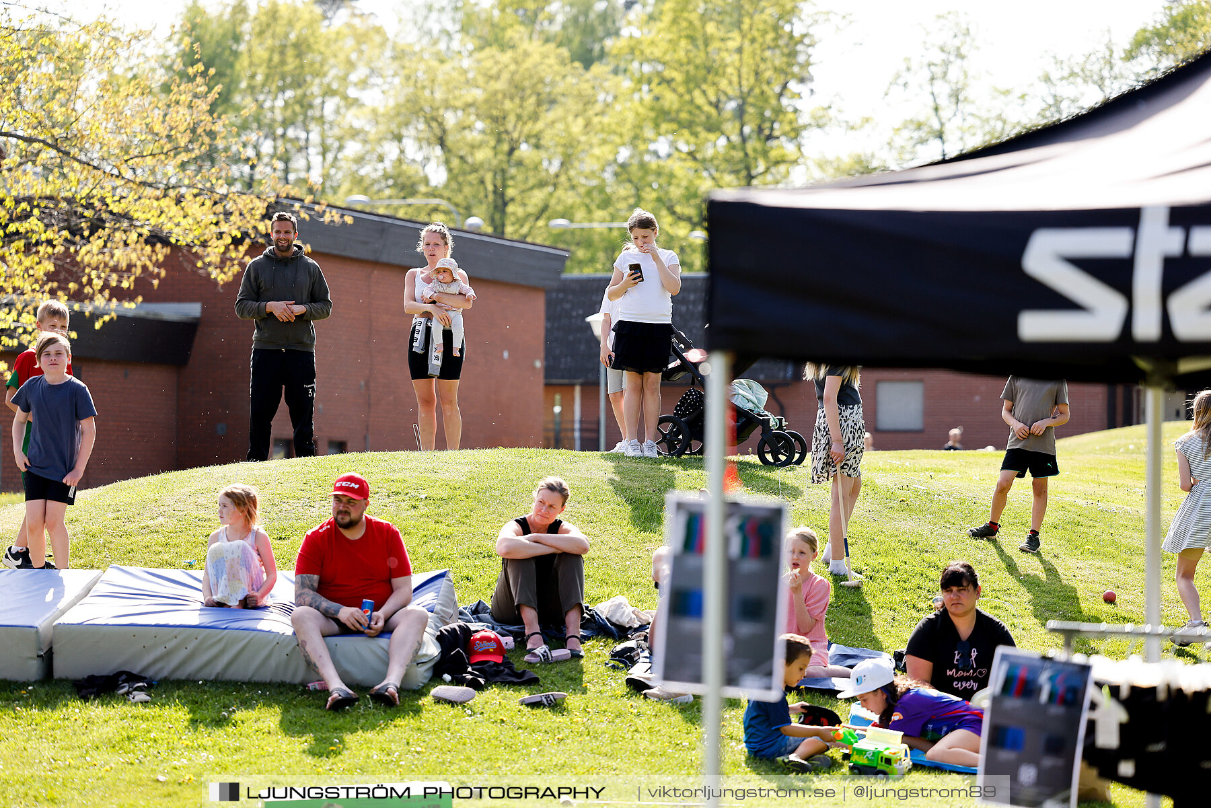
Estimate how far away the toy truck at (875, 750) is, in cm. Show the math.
Edges: (840, 729), (910, 766)
Real size across the view: about 39.2 cm
Apparent size = sqrt((910 - 840)^2 + (766 - 729)^2) = 79 px
Focal length: about 2210 px
Depth = focal length * real size / apparent size = 2210 * 39.2 / 79 = 1096.6 cm
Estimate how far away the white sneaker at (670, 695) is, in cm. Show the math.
Edges: (644, 690), (693, 700)
Real size across the view: about 29.1 cm
Apparent size = sqrt((693 - 644)^2 + (700 - 690)^2) = 50 px
Depth = focal length * real size / apparent size = 2210 * 29.1 / 50 = 1286.2 cm
